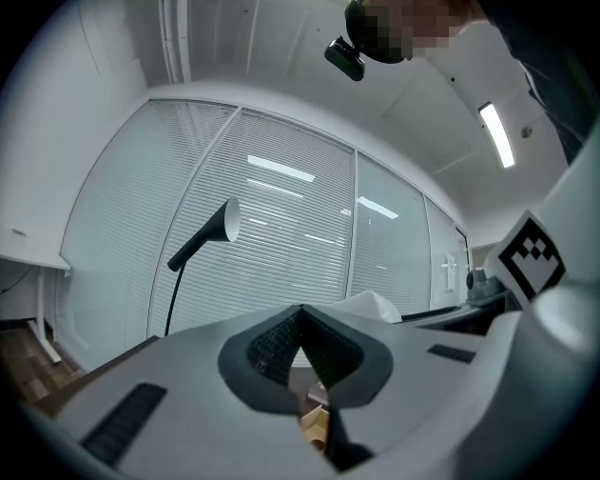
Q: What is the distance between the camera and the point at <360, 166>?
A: 1.115 metres
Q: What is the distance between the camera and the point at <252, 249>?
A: 0.733 metres
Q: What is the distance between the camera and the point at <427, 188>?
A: 1.492 metres
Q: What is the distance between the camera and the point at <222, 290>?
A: 0.646 metres
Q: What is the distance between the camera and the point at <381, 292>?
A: 0.909 metres
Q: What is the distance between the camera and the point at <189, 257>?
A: 0.404 metres
